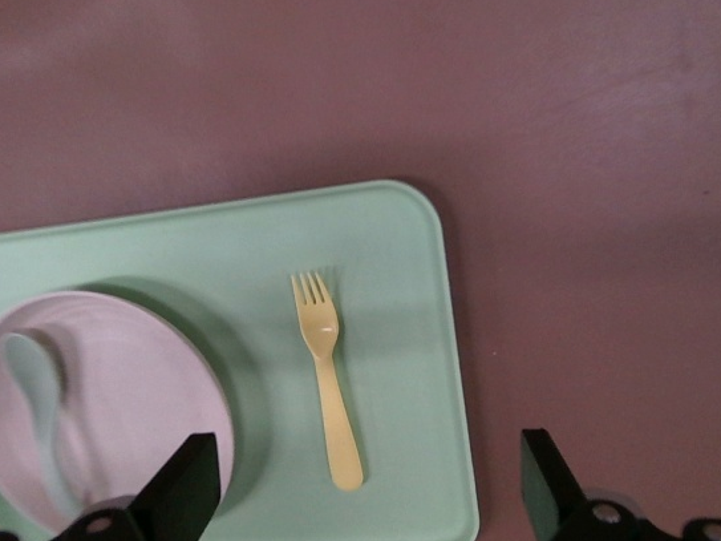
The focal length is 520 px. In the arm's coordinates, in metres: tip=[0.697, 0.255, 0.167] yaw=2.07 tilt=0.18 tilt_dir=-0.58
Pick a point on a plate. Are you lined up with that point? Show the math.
Plate: pixel (134, 395)
Going straight down, the gripper lands at: (425, 293)
Error right in the picture ≈ -0.210 m
Error up in the picture ≈ -0.082 m
Picture right, in the arm's axes = (cos(yaw), sin(yaw)) = (cos(2.07), sin(2.07)) = (-0.479, 0.878)
Picture up, in the arm's axes = (-sin(yaw), cos(yaw)) = (-0.878, -0.479)
Move = error right × picture right + error up × picture up = -0.210 × (-0.479, 0.878) + (-0.082) × (-0.878, -0.479) = (0.173, -0.145) m
Goal = tip + move = (0.697, 0.255) + (0.173, -0.145) = (0.870, 0.110) m
Length of the move = √(0.173² + (-0.145)²) = 0.226 m
Lined up (within 0.02 m)? 0.226 ≥ 0.02, so no
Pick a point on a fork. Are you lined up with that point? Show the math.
Fork: pixel (328, 380)
Going straight down, the gripper lands at: (425, 293)
Error right in the picture ≈ -0.064 m
Error up in the picture ≈ -0.061 m
Picture right, in the arm's axes = (cos(yaw), sin(yaw)) = (cos(2.07), sin(2.07)) = (-0.479, 0.878)
Picture up, in the arm's axes = (-sin(yaw), cos(yaw)) = (-0.878, -0.479)
Move = error right × picture right + error up × picture up = -0.064 × (-0.479, 0.878) + (-0.061) × (-0.878, -0.479) = (0.084, -0.027) m
Goal = tip + move = (0.697, 0.255) + (0.084, -0.027) = (0.781, 0.228) m
Length of the move = √(0.084² + (-0.027)²) = 0.088 m
Lined up (within 0.02 m)? 0.088 ≥ 0.02, so no
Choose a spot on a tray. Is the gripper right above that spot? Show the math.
Tray: pixel (402, 261)
Going straight down, the gripper lands at: (425, 293)
Error right in the picture ≈ -0.014 m
Error up in the picture ≈ 0.020 m
Picture right, in the arm's axes = (cos(yaw), sin(yaw)) = (cos(2.07), sin(2.07)) = (-0.479, 0.878)
Picture up, in the arm's axes = (-sin(yaw), cos(yaw)) = (-0.878, -0.479)
Move = error right × picture right + error up × picture up = -0.014 × (-0.479, 0.878) + 0.020 × (-0.878, -0.479) = (-0.011, -0.022) m
Goal = tip + move = (0.697, 0.255) + (-0.011, -0.022) = (0.686, 0.233) m
Length of the move = √((-0.011)² + (-0.022)²) = 0.025 m
Lined up (within 0.02 m)? 0.025 ≥ 0.02, so no
